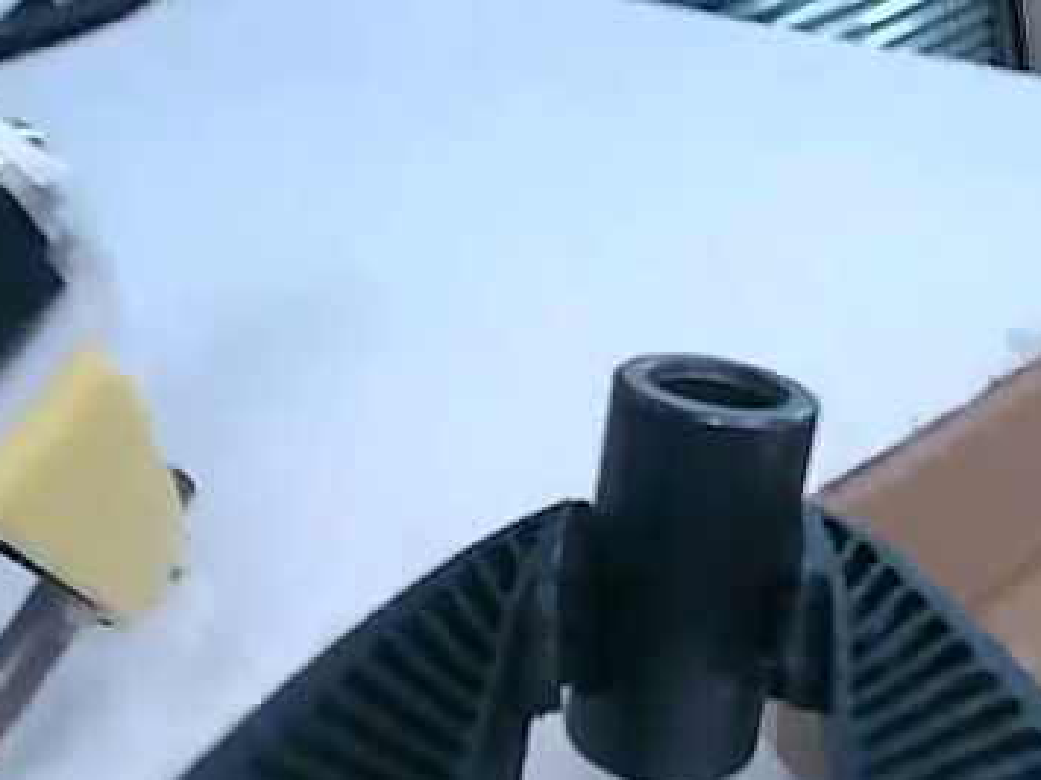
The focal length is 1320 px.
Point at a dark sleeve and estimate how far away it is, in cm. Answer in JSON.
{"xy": [708, 464], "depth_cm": 11.0}
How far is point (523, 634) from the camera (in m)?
0.107
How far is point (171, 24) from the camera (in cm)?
55.3
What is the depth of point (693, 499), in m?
0.111
